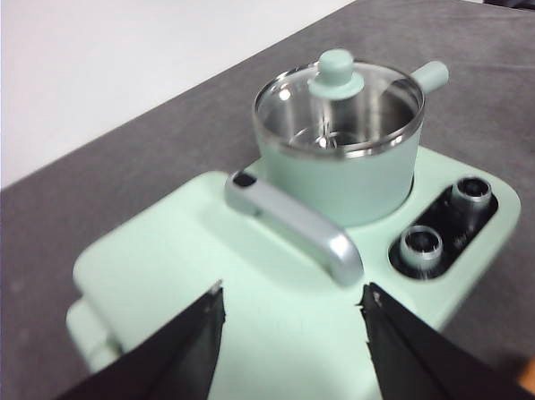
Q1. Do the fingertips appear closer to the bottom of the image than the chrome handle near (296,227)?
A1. Yes.

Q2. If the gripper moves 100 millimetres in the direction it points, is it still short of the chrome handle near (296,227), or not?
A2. Yes.

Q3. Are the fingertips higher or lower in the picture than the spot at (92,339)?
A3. Higher.

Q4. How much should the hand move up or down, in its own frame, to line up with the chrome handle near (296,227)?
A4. Down: 52 millimetres.

